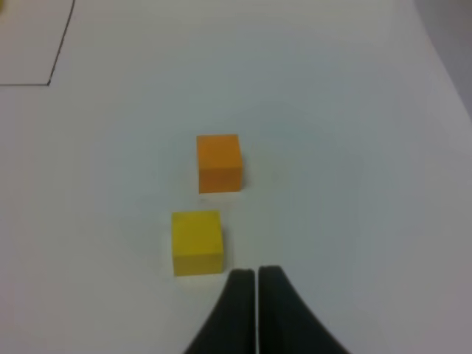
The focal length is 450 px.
Robot, how far are your fingertips from the yellow cube seen at <197, 237>?

roughly 24 centimeters

Give me the fingertip distance to the orange block seen at <218, 151>.

roughly 30 centimeters

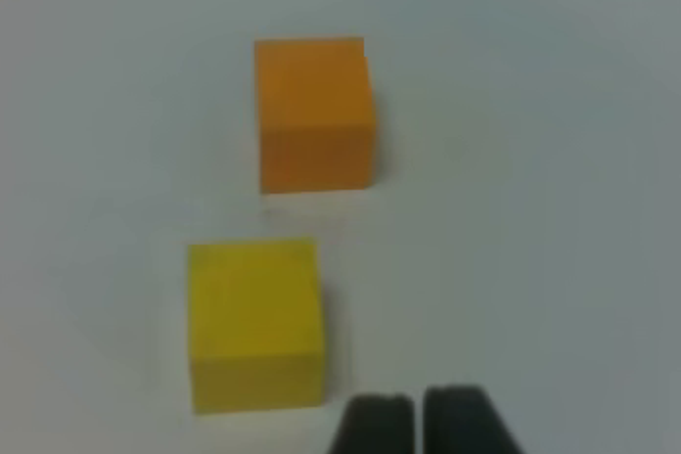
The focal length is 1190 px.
Robot, how far are your fingertips from the orange block?

roughly 30 centimeters

Give me the fingertip distance to the yellow cube.

roughly 24 centimeters

